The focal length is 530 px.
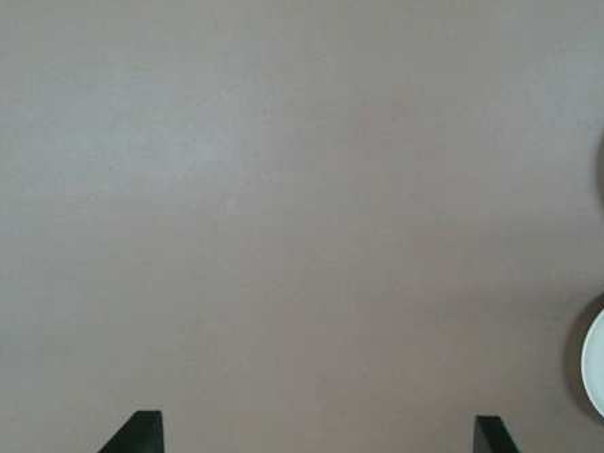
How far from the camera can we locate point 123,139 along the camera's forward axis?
0.646 m

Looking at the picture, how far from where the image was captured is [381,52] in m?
0.610

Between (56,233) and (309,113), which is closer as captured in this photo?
(309,113)

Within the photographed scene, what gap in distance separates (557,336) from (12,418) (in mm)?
694

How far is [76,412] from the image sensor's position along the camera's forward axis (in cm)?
68.6

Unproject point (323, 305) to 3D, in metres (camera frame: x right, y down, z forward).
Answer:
(0.027, 0.097, 0.646)

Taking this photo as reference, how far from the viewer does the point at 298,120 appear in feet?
2.054

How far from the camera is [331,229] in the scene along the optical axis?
636 millimetres

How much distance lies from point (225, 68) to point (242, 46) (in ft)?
0.106

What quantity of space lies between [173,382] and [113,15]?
0.443 meters

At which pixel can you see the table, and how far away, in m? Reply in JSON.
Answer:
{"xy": [319, 442], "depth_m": 0.663}

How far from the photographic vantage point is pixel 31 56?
2.117 feet

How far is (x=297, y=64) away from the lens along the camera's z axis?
0.620 metres

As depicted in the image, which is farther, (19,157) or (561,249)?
(19,157)

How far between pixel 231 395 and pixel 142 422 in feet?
1.804

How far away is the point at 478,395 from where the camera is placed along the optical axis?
25.20 inches

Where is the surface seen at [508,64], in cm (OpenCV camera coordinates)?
(24.0, -18.9, 59.8)
